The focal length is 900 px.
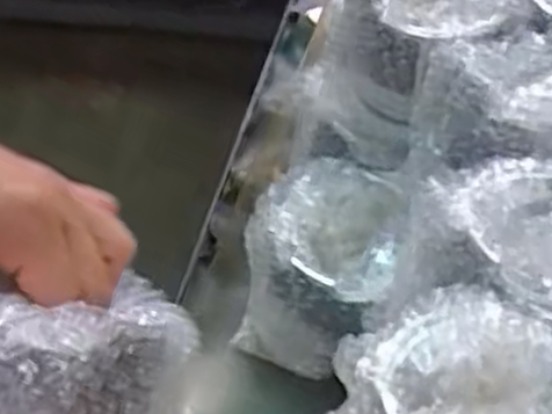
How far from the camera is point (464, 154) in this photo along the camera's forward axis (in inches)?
20.79

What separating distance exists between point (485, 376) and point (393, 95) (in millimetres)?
260

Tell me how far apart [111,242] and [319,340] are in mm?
266

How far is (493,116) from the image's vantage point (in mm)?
521

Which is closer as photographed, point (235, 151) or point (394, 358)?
point (394, 358)

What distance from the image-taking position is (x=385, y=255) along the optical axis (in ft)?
1.942

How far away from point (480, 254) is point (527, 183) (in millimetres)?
78

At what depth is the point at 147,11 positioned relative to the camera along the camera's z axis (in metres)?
1.920

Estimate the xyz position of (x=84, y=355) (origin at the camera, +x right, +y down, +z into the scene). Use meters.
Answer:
(-0.067, 0.052, 0.307)

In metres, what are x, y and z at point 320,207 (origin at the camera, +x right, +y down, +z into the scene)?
(0.030, 0.000, 0.603)

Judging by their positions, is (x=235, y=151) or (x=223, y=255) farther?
(x=235, y=151)

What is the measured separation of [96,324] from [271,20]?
151.3cm

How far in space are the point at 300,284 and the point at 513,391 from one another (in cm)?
18.5

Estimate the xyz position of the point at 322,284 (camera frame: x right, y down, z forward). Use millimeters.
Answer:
(29, 49, 562)

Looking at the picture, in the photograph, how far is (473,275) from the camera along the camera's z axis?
447 millimetres

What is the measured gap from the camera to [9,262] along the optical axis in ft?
1.071

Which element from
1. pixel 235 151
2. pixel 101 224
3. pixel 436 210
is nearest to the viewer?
pixel 101 224

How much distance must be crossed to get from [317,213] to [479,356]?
0.199 m

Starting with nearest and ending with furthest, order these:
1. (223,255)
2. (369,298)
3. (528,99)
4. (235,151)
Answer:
(528,99), (369,298), (223,255), (235,151)

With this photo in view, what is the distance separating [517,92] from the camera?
1.714ft

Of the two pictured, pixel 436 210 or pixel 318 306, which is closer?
pixel 436 210

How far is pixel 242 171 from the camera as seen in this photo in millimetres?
761

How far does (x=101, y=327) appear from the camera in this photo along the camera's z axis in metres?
0.315
